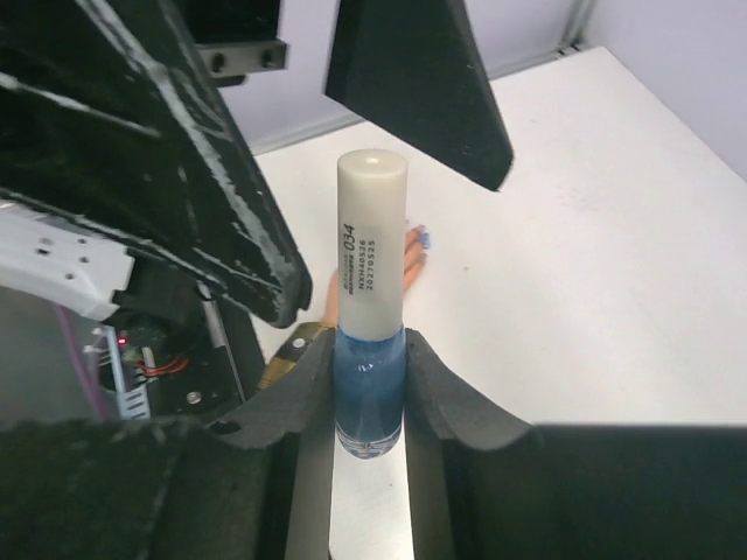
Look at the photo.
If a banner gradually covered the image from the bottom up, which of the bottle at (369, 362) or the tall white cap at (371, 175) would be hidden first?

the bottle

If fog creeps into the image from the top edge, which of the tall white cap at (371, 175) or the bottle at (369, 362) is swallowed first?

the tall white cap

